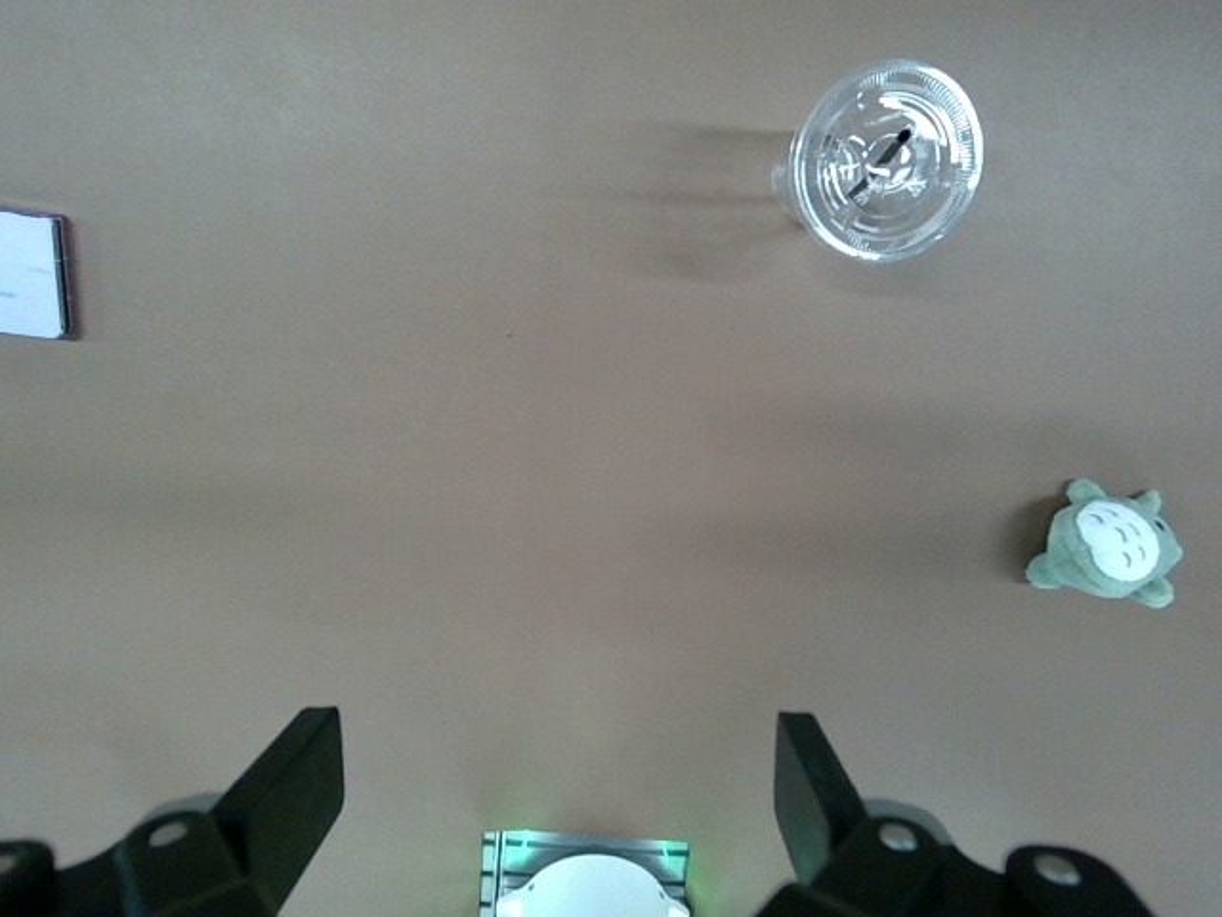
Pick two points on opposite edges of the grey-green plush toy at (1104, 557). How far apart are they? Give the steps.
Real span ≈ 7.6 cm
Edge pixels: (1098, 595), (1115, 497)
Apparent span = √((1115 − 1098)² + (595 − 497)²) = 99 px
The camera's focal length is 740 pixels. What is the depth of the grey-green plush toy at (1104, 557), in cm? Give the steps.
Depth = focal length × real span ÷ apparent span = 740 × 7.6 ÷ 99 = 56.8 cm
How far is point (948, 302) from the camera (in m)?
0.55
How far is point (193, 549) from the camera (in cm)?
59.6
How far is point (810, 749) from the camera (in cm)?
12.9
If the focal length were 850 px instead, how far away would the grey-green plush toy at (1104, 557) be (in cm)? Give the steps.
Depth = focal length × real span ÷ apparent span = 850 × 7.6 ÷ 99 = 65.3 cm
